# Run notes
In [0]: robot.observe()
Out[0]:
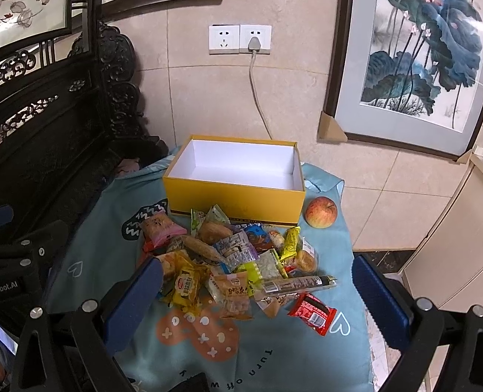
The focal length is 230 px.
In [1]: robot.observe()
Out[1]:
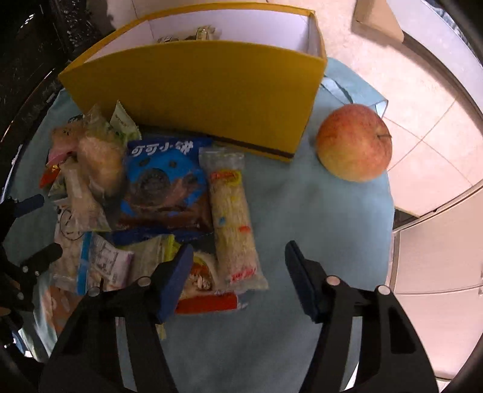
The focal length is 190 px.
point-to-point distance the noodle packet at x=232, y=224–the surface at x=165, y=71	13.3 cm.
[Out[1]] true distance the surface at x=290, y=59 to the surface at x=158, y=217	14.2 cm.
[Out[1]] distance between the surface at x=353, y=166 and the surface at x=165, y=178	16.2 cm.
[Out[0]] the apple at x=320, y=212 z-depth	50.6 cm.
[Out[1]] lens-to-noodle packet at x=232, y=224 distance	13.9 cm.
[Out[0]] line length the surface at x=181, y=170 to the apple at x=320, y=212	38.1 cm.
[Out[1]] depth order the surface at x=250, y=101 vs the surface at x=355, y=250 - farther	The surface at x=355, y=250.
